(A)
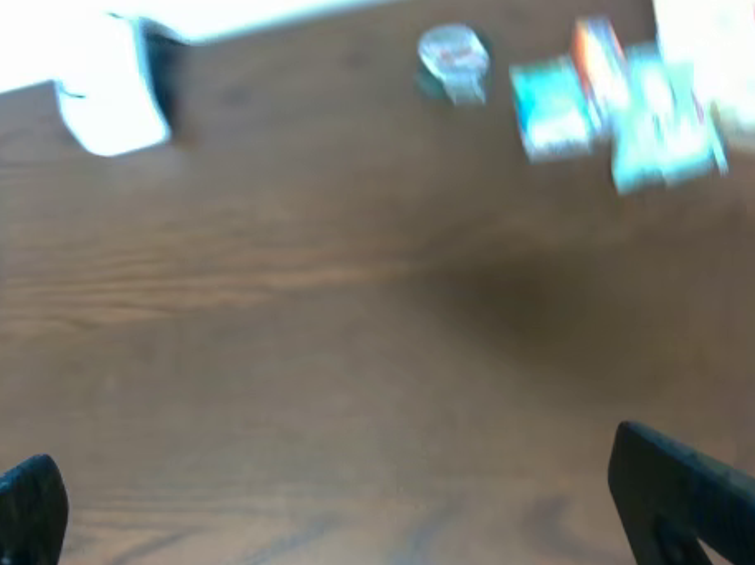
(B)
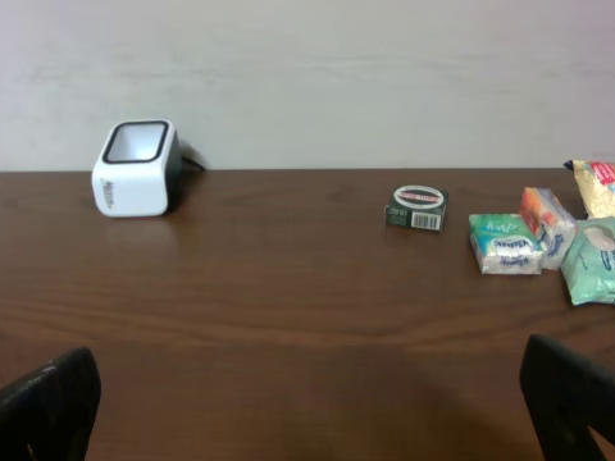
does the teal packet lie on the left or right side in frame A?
Right.

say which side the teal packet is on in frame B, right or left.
Right.

